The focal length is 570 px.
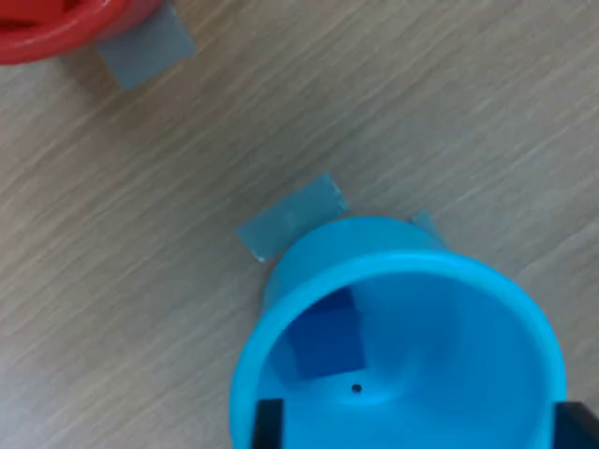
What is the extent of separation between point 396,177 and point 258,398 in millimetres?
101

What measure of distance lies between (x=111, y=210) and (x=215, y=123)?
54 mm

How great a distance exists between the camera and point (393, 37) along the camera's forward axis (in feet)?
0.70

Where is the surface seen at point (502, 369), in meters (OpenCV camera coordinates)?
(0.069, 0.049, 0.196)

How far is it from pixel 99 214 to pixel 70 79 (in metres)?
0.05

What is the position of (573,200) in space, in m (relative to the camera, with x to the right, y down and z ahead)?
(0.111, -0.010, 0.233)

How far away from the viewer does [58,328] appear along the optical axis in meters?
0.24

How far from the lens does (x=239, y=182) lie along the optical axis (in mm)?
224

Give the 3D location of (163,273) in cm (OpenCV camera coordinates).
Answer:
(-5.5, 1.9, 23.3)

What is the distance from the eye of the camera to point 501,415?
0.19 metres

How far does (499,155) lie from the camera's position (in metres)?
0.23

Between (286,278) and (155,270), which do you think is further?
(155,270)

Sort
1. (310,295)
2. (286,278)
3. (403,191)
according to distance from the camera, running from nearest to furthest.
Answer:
(310,295), (286,278), (403,191)

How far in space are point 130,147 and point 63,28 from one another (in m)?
0.08

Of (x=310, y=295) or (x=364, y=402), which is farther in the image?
(x=364, y=402)

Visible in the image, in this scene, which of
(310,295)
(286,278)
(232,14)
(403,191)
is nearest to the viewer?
(310,295)

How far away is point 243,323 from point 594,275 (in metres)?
0.15

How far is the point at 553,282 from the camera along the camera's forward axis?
9.55 inches

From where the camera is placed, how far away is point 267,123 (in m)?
0.22

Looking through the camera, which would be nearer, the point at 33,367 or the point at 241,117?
the point at 241,117

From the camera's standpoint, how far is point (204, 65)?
0.694 ft

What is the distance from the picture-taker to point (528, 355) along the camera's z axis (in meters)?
0.18

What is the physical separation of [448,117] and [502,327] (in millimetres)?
83
